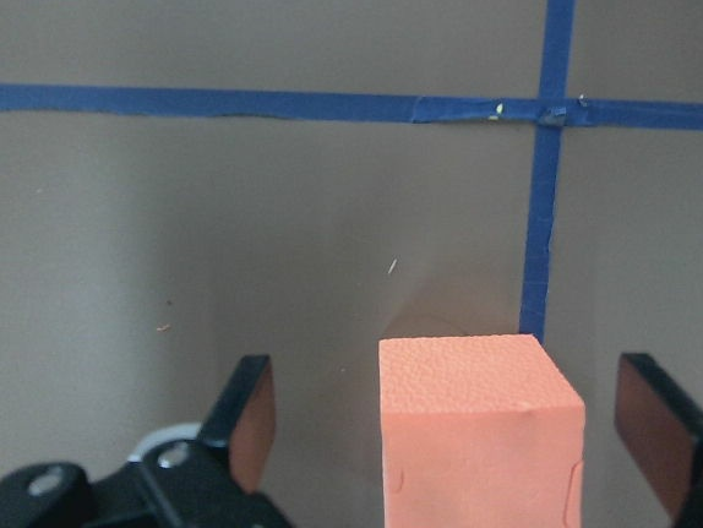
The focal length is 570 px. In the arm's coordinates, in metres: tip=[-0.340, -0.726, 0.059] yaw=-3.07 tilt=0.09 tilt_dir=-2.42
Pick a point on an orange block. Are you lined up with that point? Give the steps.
Orange block: pixel (483, 418)
Going straight down, the gripper lands at: (423, 310)
Offset right in the picture ≈ 0.011 m
Offset up in the picture ≈ -0.015 m
Picture right, in the arm's axes = (cos(yaw), sin(yaw)) = (cos(-3.07), sin(-3.07)) = (-0.997, -0.072)
Picture up, in the arm's axes = (-sin(yaw), cos(yaw)) = (0.072, -0.997)
Move = offset right × picture right + offset up × picture up = 0.011 × (-0.997, -0.072) + (-0.015) × (0.072, -0.997) = (-0.012, 0.014) m
New position = tip + move = (-0.340, -0.726) + (-0.012, 0.014) = (-0.352, -0.712) m
Distance to move = √((-0.012)² + 0.014²) = 0.018 m
Lined up (within 0.02 m)? 0.018 < 0.02, so yes
